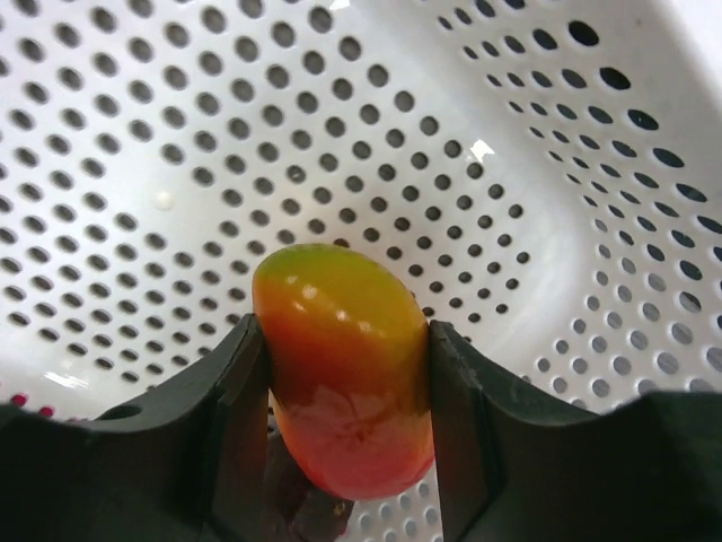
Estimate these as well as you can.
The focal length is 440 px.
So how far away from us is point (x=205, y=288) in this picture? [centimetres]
17.2
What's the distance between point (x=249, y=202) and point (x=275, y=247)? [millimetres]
20
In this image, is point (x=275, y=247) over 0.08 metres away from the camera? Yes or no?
yes
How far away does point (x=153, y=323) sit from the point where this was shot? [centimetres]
17.8
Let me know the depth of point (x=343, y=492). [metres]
0.150
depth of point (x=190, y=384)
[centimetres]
8.8
